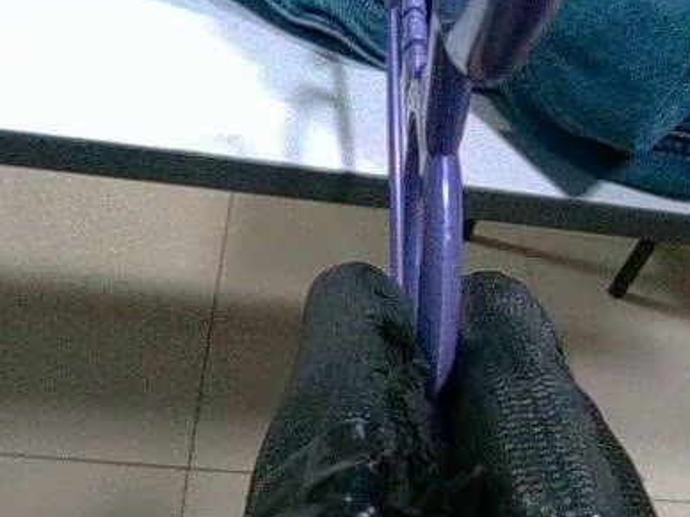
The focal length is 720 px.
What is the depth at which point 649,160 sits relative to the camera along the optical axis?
0.894 ft

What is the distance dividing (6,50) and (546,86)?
0.205 m

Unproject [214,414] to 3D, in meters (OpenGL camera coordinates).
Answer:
(-0.163, -0.196, -0.894)

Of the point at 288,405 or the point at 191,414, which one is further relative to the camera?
the point at 191,414

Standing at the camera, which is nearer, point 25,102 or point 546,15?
point 546,15

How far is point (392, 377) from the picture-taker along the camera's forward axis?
0.216 feet

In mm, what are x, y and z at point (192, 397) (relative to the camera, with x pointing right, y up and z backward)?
(-192, -175, -905)

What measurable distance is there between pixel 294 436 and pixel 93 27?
0.901 feet

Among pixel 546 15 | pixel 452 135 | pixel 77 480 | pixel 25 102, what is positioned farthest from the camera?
pixel 77 480

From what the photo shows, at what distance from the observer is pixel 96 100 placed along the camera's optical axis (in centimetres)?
26.3

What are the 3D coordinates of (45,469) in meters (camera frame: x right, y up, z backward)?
(-0.348, -0.246, -0.836)

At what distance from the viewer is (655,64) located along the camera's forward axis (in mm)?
237

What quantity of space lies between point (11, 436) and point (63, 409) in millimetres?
62

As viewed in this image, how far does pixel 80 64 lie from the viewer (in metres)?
0.276

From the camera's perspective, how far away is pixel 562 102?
260 millimetres

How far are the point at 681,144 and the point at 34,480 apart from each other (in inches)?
31.50

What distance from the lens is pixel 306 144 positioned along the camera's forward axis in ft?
0.867

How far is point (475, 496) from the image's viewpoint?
0.199 ft

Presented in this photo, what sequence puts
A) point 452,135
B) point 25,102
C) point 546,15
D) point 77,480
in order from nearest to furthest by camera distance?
point 546,15 < point 452,135 < point 25,102 < point 77,480

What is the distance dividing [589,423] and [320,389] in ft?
0.081

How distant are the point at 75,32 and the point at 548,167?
0.198 meters

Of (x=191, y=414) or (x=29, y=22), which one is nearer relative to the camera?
(x=29, y=22)

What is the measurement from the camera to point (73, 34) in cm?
28.9
